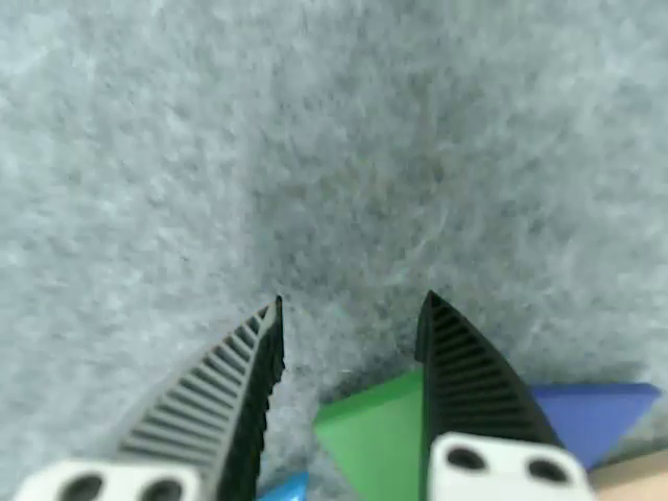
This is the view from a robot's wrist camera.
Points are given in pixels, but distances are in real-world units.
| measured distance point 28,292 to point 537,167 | 151 millimetres. |
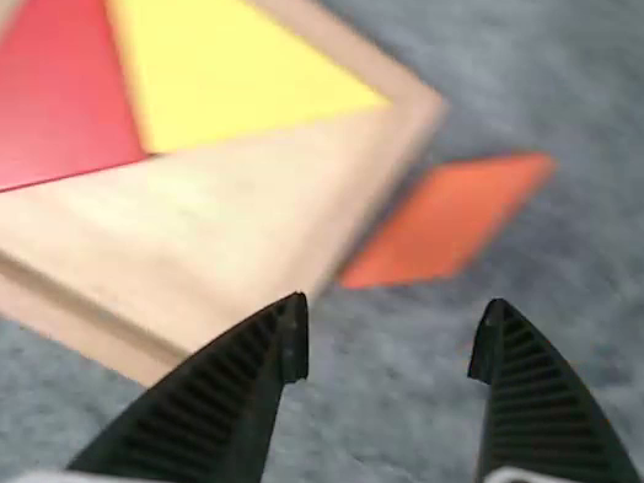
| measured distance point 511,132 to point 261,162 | 82 millimetres. |
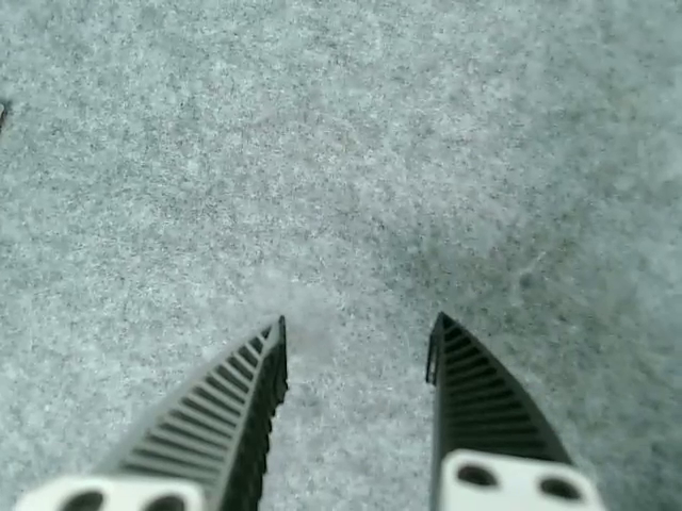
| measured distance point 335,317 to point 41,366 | 123 millimetres. |
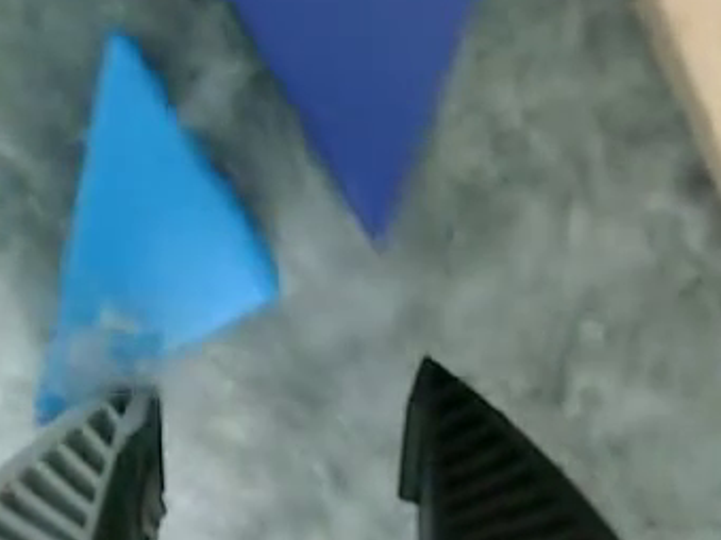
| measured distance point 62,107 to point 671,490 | 103 millimetres. |
